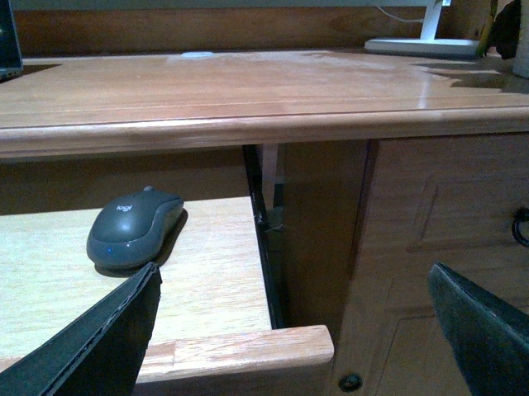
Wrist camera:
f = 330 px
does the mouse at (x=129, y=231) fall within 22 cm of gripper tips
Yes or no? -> Yes
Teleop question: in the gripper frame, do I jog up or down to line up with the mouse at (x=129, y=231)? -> Down
